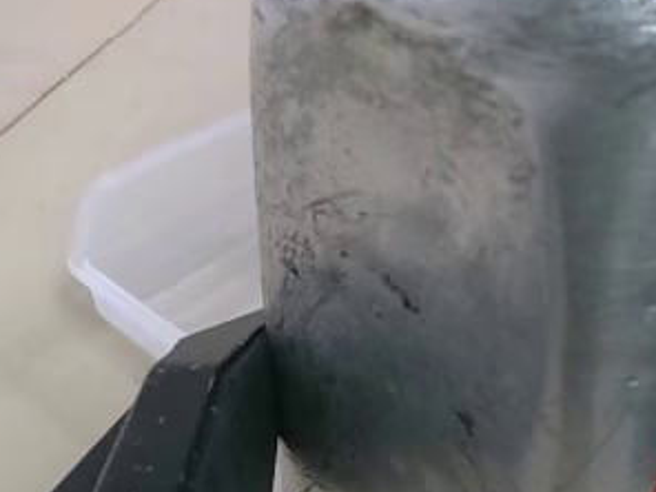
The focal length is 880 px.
Query: Which of the spot at pixel 530,475 and the spot at pixel 43,151 is at the greater distance from the camera?
A) the spot at pixel 530,475
B) the spot at pixel 43,151
Result: B
Query: Which of the spot at pixel 269,468 and the spot at pixel 588,182 is at the greater distance from the camera?
A) the spot at pixel 269,468
B) the spot at pixel 588,182
Result: A
Query: I'm wondering how far the spot at pixel 413,466 is from the spot at pixel 530,475. Round it.
Result: 1cm
Query: How far does the spot at pixel 484,357 lie from the point of view of this shot?
A) 27cm
B) 7cm
C) 17cm
D) 11cm
Result: B
Query: Between the spot at pixel 588,182 and the spot at pixel 269,468, how far is it?
A) 10cm
B) 5cm
C) 3cm
D) 1cm
Result: B
